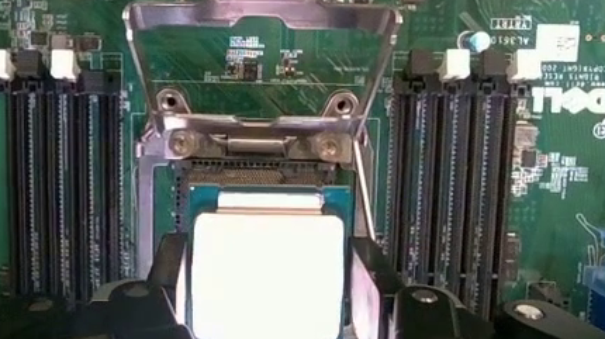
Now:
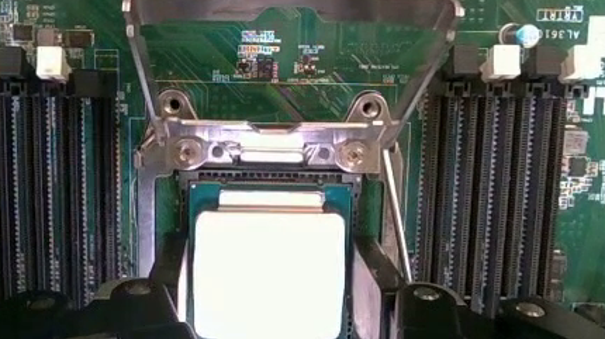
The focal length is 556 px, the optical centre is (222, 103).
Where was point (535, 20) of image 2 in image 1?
[489, 28]
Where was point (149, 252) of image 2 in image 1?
[148, 234]
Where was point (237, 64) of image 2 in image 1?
[226, 66]
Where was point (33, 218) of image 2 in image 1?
[46, 201]
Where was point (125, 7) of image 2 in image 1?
[125, 16]
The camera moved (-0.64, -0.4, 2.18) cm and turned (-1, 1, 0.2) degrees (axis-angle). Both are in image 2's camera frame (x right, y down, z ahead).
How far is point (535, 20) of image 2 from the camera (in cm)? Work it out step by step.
In image 1: (489, 28)
Lens distortion: small
Corrected for the turn = (489, 28) rotated by (1, -1, -0.2) degrees = (478, 18)
Parallax in x = 478 - 535 = -57 px
Pixels from centre = 478 - 222 = 256 px
Depth = (focal length * move right - pixels from centre * move ahead) / parallax = (556 * (-0.64) - 256 * 2.18) / (-57) = (-355.84 - 558.08) / (-57) = -913.92 / (-57) = 16.0 cm
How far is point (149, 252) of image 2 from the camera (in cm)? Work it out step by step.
In image 1: (148, 234)
Lens distortion: small
Corrected for the turn = (148, 234) rotated by (1, -1, -0.2) degrees = (139, 224)
Parallax in y = 224 - 252 = -28 px
Pixels from centre = 224 - 103 = 121 px
Depth = (focal length * move down - pixels from centre * move ahead) / parallax = (556 * (-0.4) - 121 * 2.18) / (-28) = (-222.4 - 263.78) / (-28) = -486.18 / (-28) = 17.4 cm
